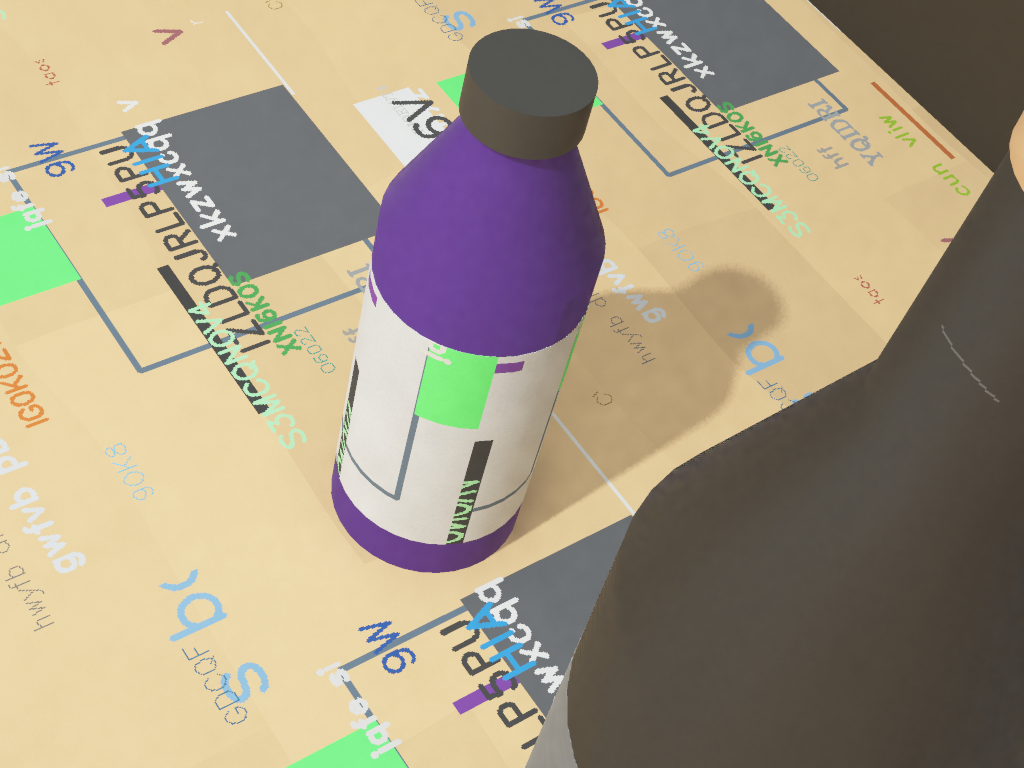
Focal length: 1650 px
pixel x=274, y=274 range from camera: 54.0cm
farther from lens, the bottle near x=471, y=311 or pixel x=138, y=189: Pixel x=138, y=189
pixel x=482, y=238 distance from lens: 38.4cm
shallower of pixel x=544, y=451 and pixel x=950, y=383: Pixel x=950, y=383
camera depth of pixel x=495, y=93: 36.5cm
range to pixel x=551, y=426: 52.2cm
